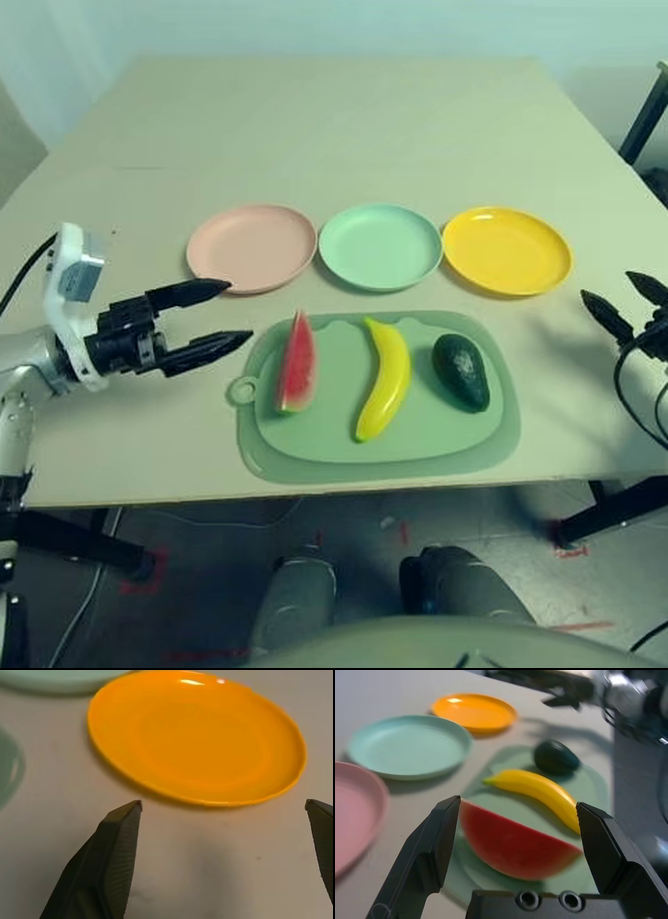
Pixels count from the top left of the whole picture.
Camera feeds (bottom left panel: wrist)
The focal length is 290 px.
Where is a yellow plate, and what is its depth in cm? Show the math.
Location: (195, 734)
Edges: (87, 711), (304, 765)
Apparent size = √((304 - 87)² + (765 - 711)²) = 224 px
Real size ≈ 18.8 cm
Depth = focal length × real size / apparent size = 290 × 18.8 / 224 = 24.3 cm
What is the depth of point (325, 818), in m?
0.11
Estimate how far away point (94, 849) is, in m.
0.09
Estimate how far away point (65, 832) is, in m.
0.18
